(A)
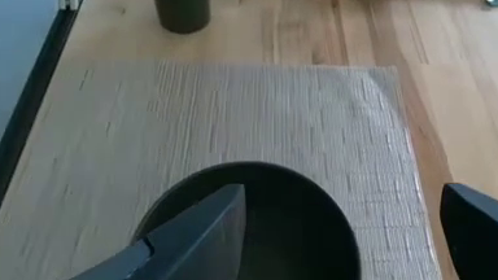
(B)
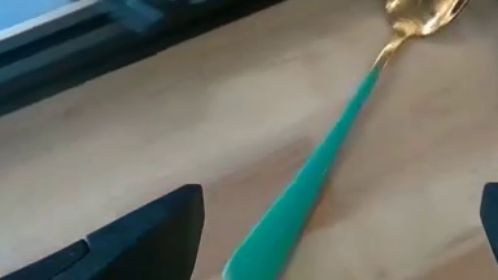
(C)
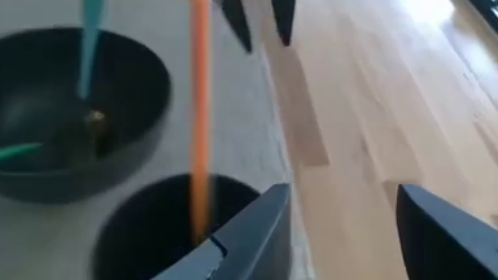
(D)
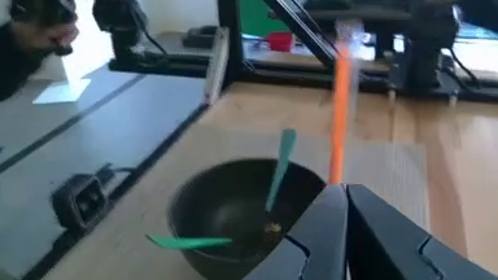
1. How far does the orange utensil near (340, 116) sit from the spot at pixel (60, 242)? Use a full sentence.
The straight-line distance between the spot at pixel (60, 242) and the orange utensil near (340, 116) is 373 mm.
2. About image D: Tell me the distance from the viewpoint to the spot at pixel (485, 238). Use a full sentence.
The estimated depth of the spot at pixel (485, 238) from the camera is 422 mm.
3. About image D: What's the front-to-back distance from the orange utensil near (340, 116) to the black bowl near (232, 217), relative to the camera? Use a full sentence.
How much farther the black bowl near (232, 217) is than the orange utensil near (340, 116) from the camera: 227 mm.
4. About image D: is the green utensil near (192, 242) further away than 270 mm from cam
yep
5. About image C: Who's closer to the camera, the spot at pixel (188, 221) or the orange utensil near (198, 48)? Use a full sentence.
Comparing how far the spot at pixel (188, 221) and the orange utensil near (198, 48) are from the camera, the nearer is the orange utensil near (198, 48).
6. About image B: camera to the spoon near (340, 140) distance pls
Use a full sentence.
The distance from the camera to the spoon near (340, 140) is 166 mm.
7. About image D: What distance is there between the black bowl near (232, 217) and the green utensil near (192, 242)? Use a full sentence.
Taking depth into account, the black bowl near (232, 217) and the green utensil near (192, 242) are 105 mm apart.
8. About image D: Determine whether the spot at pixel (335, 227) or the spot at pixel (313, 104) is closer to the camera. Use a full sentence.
For the spot at pixel (335, 227) versus the spot at pixel (313, 104), closer to the camera is the spot at pixel (335, 227).
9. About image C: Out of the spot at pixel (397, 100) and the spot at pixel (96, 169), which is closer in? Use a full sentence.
From the camera's viewpoint, the closer of the spot at pixel (397, 100) and the spot at pixel (96, 169) is the spot at pixel (96, 169).
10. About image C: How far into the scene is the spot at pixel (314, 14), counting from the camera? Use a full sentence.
The picture puts the spot at pixel (314, 14) at a depth of 557 mm.
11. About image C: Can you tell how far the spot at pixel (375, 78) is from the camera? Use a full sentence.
The picture puts the spot at pixel (375, 78) at a depth of 476 mm.
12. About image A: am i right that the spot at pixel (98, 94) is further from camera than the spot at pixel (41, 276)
yep
